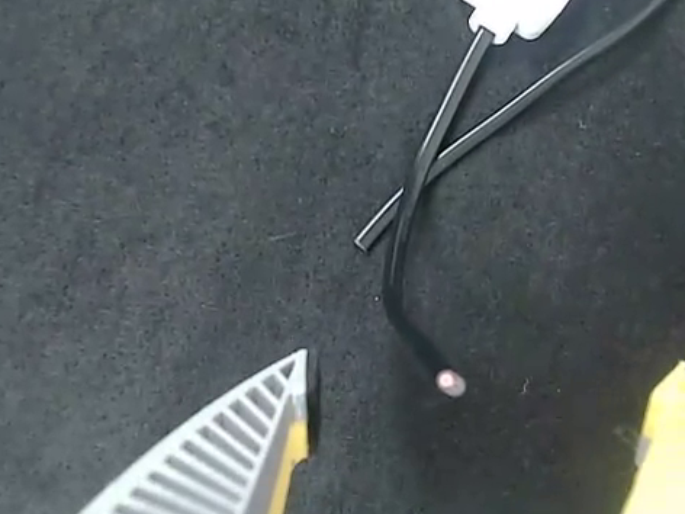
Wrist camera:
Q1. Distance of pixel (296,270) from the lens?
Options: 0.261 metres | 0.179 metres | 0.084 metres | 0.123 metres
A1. 0.179 metres

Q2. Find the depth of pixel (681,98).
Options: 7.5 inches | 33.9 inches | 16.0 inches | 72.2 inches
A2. 7.5 inches

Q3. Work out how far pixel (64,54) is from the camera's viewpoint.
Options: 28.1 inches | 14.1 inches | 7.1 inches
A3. 7.1 inches

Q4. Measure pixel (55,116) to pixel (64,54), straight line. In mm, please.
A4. 17 millimetres

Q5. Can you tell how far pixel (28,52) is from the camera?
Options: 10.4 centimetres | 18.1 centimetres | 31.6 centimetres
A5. 18.1 centimetres

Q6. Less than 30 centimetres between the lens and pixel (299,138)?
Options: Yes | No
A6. Yes

